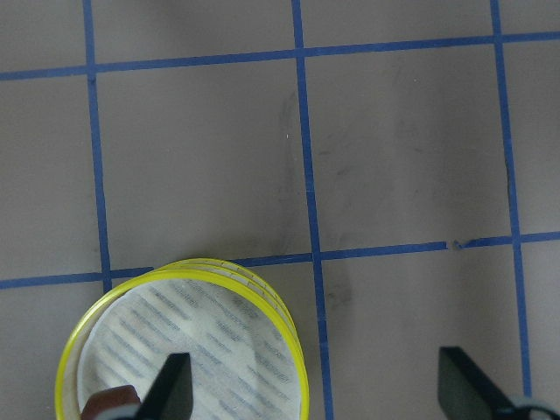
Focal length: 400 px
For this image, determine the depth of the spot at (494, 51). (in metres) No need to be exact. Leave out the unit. 0.48
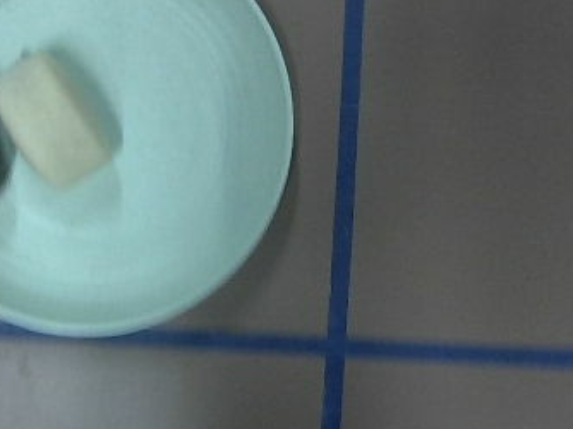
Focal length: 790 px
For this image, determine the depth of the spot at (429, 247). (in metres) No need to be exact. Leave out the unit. 0.42
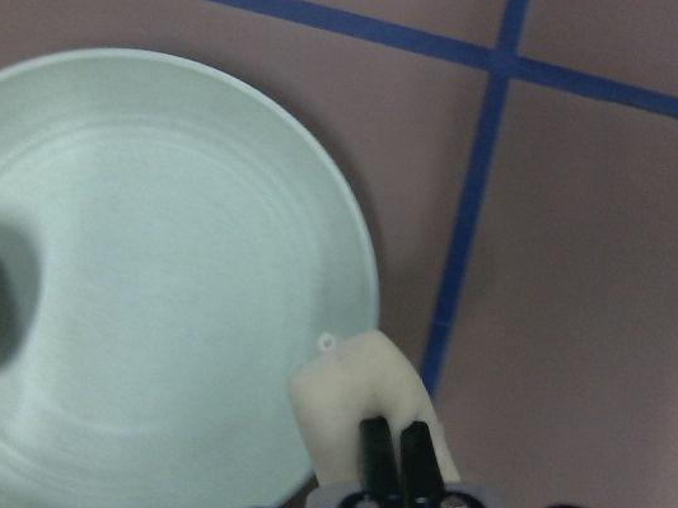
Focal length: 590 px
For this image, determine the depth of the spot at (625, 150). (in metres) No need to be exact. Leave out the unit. 0.26
